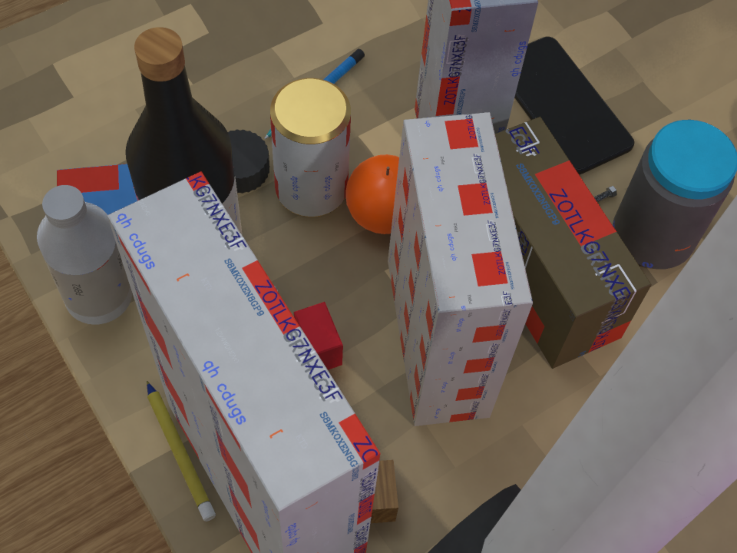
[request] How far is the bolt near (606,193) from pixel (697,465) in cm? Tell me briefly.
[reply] Looks like 57.1 centimeters.
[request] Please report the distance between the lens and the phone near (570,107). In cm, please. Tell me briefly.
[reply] About 105.9 centimeters.
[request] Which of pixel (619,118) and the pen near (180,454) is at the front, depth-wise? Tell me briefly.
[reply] the pen near (180,454)
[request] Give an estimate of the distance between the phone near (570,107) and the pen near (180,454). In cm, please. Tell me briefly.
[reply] Straight line: 48.7 centimeters.
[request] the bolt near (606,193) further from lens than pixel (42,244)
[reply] Yes.
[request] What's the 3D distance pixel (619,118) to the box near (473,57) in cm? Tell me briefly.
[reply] About 23.3 centimeters apart.
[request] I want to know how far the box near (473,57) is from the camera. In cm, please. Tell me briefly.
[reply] About 89.3 centimeters.
